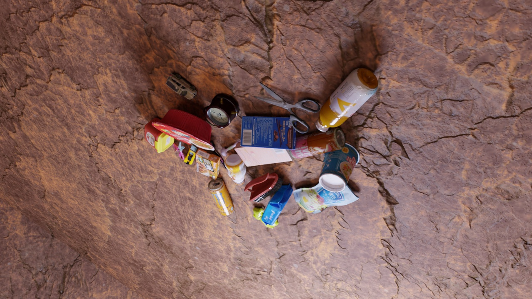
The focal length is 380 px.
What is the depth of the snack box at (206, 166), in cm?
125.4
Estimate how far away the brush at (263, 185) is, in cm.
121.9
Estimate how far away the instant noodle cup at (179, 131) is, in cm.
111.7
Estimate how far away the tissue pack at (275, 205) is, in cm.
123.7
